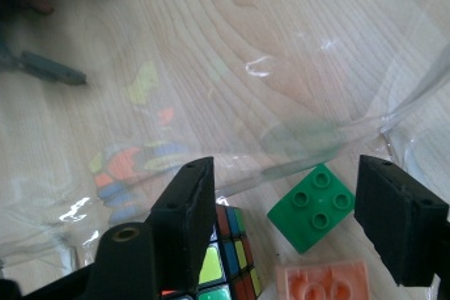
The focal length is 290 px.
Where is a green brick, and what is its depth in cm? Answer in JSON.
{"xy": [313, 208], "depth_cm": 16.2}
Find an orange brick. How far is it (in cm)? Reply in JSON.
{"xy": [322, 291], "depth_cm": 15.1}
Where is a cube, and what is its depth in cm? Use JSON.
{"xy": [224, 269], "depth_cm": 12.6}
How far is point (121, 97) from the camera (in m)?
0.223
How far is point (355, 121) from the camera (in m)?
0.190
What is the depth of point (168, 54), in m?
0.225
